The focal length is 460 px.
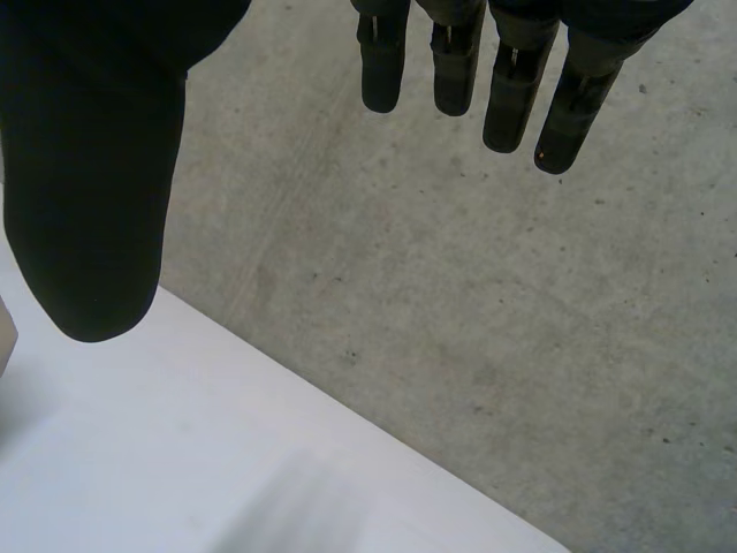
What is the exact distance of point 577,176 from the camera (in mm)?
614

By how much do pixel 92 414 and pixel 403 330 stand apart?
16.09 inches

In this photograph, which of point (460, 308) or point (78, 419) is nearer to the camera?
point (78, 419)

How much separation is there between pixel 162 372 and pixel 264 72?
1.526ft

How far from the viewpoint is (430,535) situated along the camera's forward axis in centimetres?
56.3

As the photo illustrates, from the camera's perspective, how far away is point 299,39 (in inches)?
26.85

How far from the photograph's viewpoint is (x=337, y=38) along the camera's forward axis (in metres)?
0.669

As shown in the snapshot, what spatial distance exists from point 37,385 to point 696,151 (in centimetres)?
81.8

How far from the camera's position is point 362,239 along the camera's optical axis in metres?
0.686

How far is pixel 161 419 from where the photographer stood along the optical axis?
50.5 cm

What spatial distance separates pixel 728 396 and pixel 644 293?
17.3 cm

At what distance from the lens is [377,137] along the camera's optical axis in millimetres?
669

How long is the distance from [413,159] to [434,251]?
13.7cm

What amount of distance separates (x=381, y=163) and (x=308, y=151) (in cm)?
11.6

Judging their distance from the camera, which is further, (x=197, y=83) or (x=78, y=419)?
(x=197, y=83)

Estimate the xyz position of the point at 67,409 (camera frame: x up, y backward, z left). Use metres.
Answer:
(-0.138, -0.453, 0.300)

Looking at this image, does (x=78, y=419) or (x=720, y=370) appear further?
(x=720, y=370)

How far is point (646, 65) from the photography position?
585 millimetres

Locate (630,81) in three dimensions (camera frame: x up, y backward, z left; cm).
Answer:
(25.2, -59.1, -35.0)

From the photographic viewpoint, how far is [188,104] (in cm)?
73.1

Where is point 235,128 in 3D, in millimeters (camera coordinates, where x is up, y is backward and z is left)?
(228, -716, 204)
